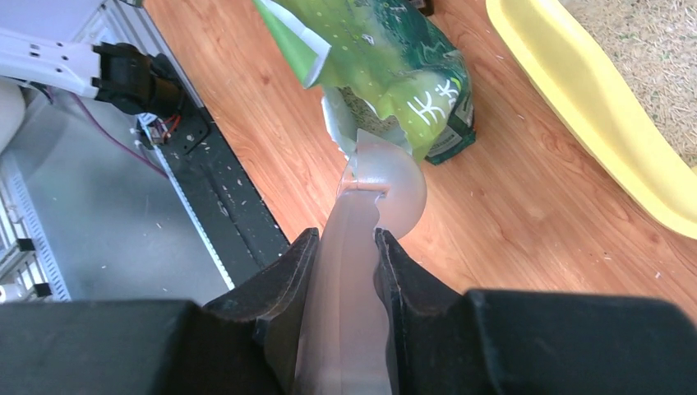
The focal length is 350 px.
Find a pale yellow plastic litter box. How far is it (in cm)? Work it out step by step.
Pixel: (574, 76)
Opposite edges: (574, 133), (630, 88)
Apparent size = √((630 - 574)² + (133 - 88)²) = 72 px
True size ≈ 6.2 cm
Distance = focal length · true size / apparent size = 350 · 6.2 / 72 = 30.1 cm
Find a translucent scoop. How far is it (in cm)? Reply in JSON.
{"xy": [380, 199], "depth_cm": 16.8}
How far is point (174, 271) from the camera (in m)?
0.605
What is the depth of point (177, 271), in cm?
60.3
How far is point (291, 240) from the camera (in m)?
0.535
